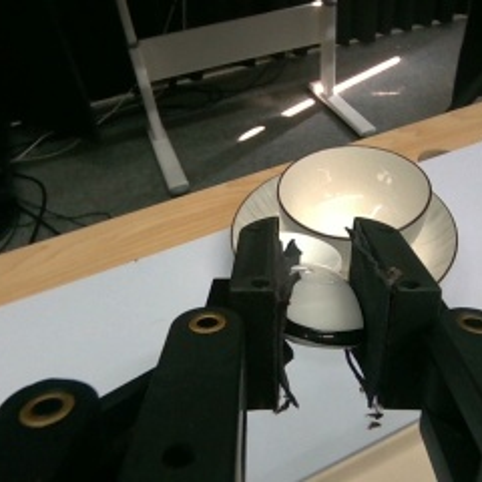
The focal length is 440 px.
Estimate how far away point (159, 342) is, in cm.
32.8
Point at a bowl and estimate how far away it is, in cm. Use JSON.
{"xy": [348, 183], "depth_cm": 37.3}
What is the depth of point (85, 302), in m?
0.363
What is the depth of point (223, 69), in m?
2.218
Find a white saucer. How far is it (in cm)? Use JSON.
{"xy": [432, 244], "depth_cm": 35.1}
